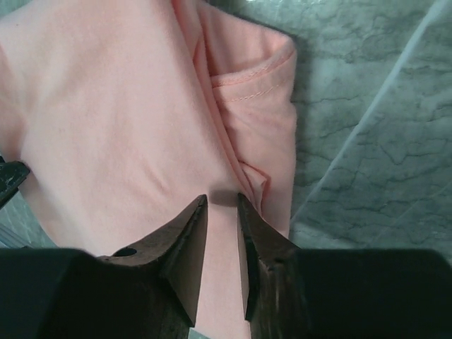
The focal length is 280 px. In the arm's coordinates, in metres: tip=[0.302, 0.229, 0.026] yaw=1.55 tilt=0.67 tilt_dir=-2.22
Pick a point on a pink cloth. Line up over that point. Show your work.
Pink cloth: at (142, 106)
Going straight down, the gripper lands at: (221, 202)
Offset right in the image ≈ -0.045 m
Offset up in the image ≈ 0.047 m
Image right, in the arm's axes = (cos(yaw), sin(yaw)) = (cos(1.55), sin(1.55)) = (0.021, 1.000)
Image up, in the arm's axes = (-sin(yaw), cos(yaw)) = (-1.000, 0.021)
Move = offset right * image right + offset up * image up = -0.045 * (0.021, 1.000) + 0.047 * (-1.000, 0.021) = (-0.048, -0.044) m
New position = tip + move = (0.302, 0.229) + (-0.048, -0.044) = (0.254, 0.185) m
Distance to move = sqrt((-0.048)^2 + (-0.044)^2) = 0.065 m
Lined up to begin with (within 0.02 m)? 0.065 >= 0.02, so no
